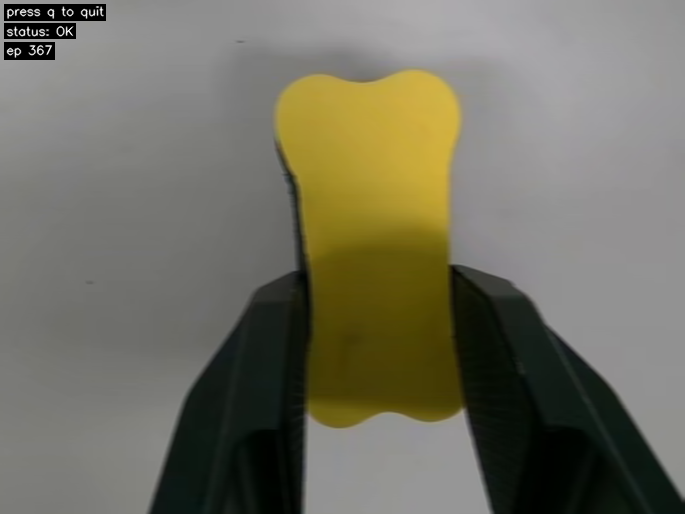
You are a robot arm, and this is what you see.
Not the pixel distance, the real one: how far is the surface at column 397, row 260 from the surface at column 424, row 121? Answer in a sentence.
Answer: A string stretched from the surface at column 397, row 260 to the surface at column 424, row 121 would measure 0.026 meters.
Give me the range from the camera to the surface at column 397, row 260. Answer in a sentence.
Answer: In camera coordinates, the surface at column 397, row 260 has a depth of 0.093 meters.
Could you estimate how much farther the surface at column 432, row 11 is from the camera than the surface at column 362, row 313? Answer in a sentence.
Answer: With the surface at column 362, row 313 set to zero depth, the surface at column 432, row 11 sits at 0.030 meters.
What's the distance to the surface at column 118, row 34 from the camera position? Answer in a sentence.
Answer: The range from the camera to the surface at column 118, row 34 is 0.121 meters.
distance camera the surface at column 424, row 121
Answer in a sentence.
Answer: Judging by eye, the surface at column 424, row 121 is 0.093 meters from the camera.
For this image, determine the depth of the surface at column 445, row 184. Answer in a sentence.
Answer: The surface at column 445, row 184 appears at a camera distance of 0.094 meters.
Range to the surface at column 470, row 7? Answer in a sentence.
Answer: The camera is separated from the surface at column 470, row 7 by 0.124 meters.
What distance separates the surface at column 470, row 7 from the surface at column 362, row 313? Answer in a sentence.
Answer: The 3D distance between the surface at column 470, row 7 and the surface at column 362, row 313 comes to 0.083 meters.
